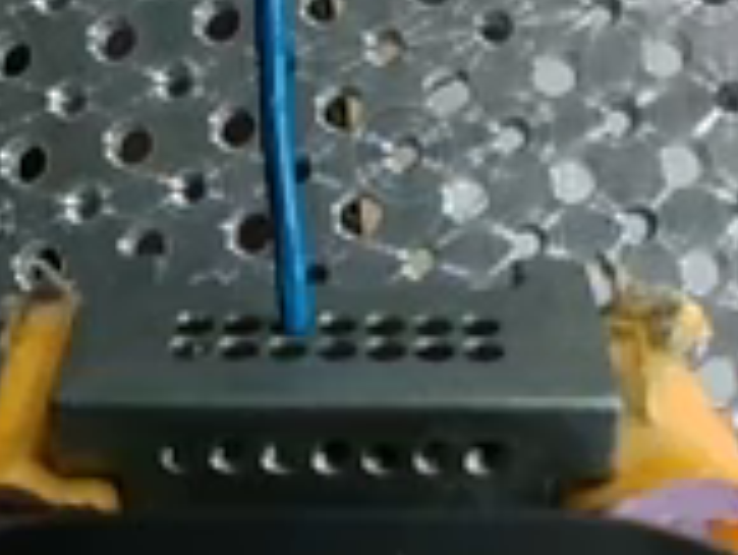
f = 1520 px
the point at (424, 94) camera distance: 28.0 centimeters
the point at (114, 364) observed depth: 11.8 centimeters
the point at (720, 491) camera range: 11.8 centimeters
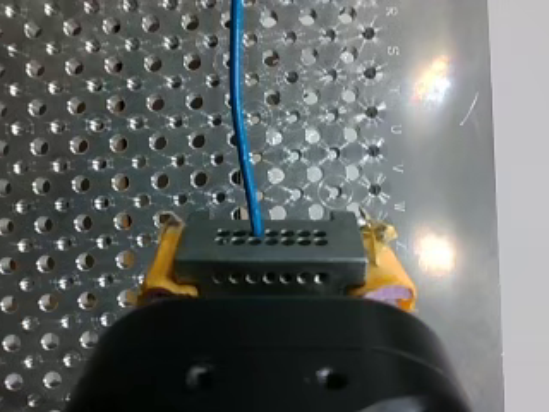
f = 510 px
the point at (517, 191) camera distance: 27.1 centimeters
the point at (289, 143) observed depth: 26.6 centimeters
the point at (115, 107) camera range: 26.8 centimeters
